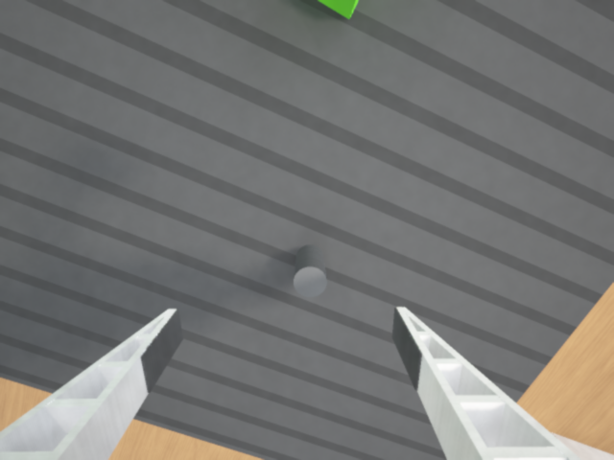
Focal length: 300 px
the point at column 490, row 83 z-depth:
21.7 cm
farther from camera (the point at column 400, row 29 vs the point at column 91, row 229):
The point at column 91, row 229
the point at column 235, row 4 vs the point at column 177, row 237 farther:
The point at column 177, row 237
